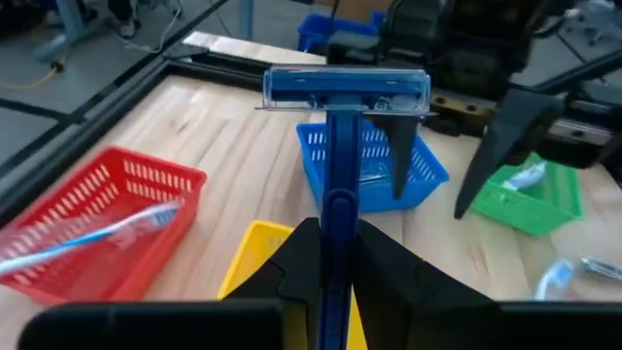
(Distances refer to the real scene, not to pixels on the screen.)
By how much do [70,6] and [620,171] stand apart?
9.426ft

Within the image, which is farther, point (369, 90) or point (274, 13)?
point (274, 13)

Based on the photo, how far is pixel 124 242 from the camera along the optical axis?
29.6 centimetres

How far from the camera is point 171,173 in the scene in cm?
33.6

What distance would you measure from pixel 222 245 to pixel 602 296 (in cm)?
40.0

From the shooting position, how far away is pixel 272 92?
8.2 cm

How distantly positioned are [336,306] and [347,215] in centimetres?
2.5

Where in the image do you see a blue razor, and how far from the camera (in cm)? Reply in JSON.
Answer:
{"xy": [346, 90], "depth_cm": 8.3}

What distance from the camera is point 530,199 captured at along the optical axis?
0.375 m

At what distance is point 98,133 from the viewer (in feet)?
1.372

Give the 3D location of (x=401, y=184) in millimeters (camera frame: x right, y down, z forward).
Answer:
(53, 6, 203)

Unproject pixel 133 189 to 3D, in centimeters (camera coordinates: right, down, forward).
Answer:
(-19.0, 1.6, 36.0)

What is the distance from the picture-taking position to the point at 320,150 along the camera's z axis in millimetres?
437

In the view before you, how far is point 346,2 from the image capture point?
2251mm

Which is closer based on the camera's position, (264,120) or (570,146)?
(570,146)

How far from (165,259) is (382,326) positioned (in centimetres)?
28.0

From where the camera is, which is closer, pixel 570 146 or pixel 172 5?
pixel 570 146

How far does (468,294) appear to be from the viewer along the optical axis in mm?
61
